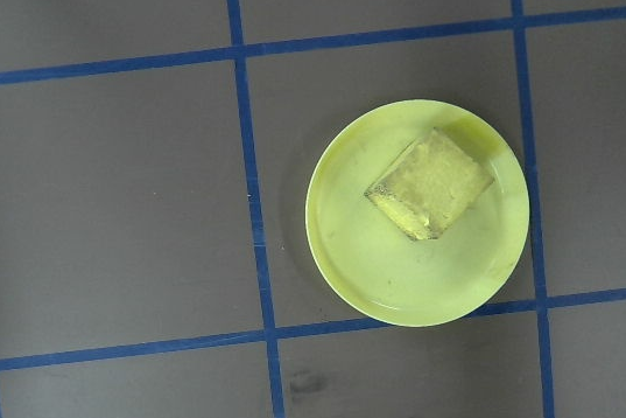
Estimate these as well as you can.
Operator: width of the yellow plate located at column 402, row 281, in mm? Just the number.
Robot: 186
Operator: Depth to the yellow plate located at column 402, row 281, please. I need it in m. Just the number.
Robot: 0.461
